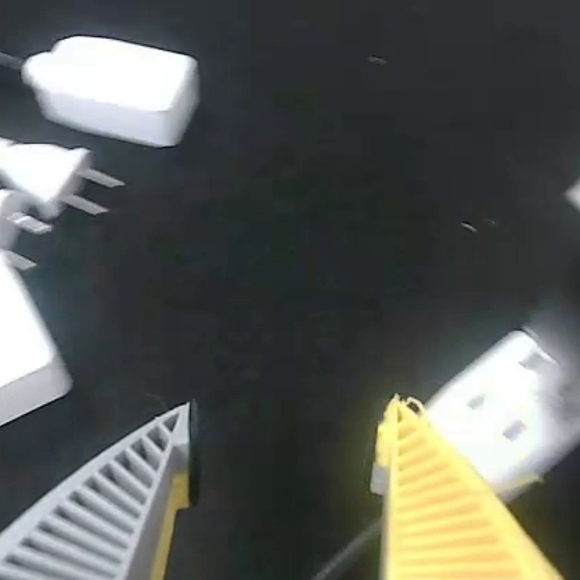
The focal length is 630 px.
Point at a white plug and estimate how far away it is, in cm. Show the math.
Pixel: (101, 86)
Endpoints: (100, 133), (119, 42)
Span in the image = sqrt((119 - 100)**2 + (133 - 42)**2) = 93 px
Physical span ~ 3.4 cm
Distance = focal length * physical span / span in the image = 630 * 3.4 / 93 = 23.0 cm
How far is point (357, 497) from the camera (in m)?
0.172
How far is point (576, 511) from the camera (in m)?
0.173
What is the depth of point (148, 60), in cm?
22.8
